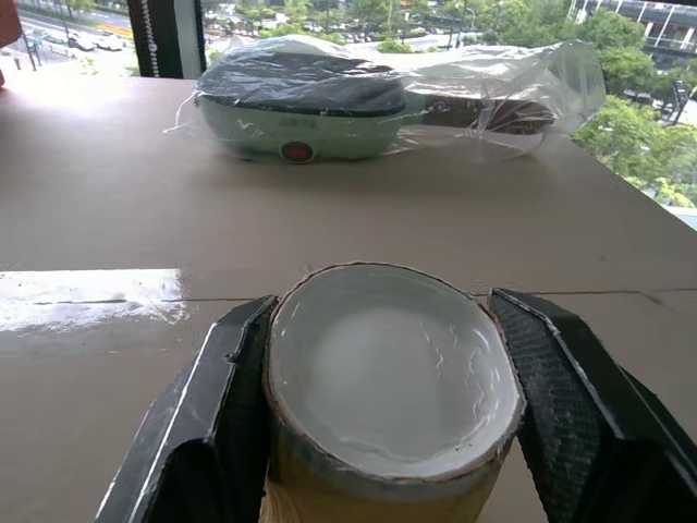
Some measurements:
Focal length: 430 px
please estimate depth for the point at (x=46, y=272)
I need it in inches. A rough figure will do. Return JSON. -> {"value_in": 9}
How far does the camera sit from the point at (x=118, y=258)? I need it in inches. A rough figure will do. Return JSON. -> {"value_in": 9}
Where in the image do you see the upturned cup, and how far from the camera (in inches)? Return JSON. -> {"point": [381, 372], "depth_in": 3}
